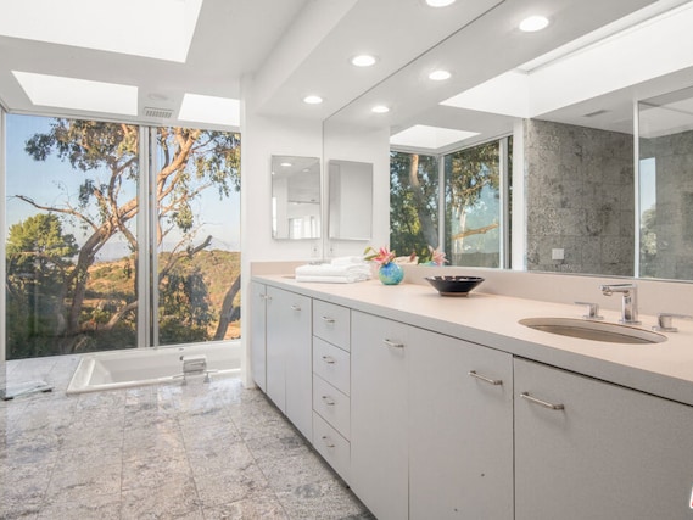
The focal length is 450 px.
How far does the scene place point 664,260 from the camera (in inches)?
52.4

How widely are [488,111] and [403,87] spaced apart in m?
0.73

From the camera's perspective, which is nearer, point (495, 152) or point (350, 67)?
point (495, 152)

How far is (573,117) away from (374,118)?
1.50 metres

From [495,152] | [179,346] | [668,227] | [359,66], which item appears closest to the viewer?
[668,227]

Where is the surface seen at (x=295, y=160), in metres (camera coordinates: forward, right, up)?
(3.49, -0.39, 0.77)

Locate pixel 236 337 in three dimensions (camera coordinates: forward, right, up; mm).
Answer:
(4718, -1143, -815)

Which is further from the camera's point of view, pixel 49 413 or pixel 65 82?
pixel 65 82

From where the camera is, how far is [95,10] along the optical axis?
279cm

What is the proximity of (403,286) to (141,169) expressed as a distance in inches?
122

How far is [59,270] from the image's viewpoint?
13.5ft

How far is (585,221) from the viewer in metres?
1.52

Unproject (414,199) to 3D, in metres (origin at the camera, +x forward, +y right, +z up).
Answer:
(2.46, 0.38, 0.34)

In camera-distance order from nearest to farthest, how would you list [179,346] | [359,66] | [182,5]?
[359,66], [182,5], [179,346]

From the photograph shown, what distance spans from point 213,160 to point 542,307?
379cm

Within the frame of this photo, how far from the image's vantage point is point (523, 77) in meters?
1.80

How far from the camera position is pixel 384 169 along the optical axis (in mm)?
2766

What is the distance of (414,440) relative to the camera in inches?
53.5

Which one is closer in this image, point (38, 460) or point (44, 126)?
point (38, 460)

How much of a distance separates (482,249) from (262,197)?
6.19 feet

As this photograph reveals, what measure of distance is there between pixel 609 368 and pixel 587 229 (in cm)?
87

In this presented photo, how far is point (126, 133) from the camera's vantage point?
168 inches

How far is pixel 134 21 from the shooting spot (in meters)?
2.88
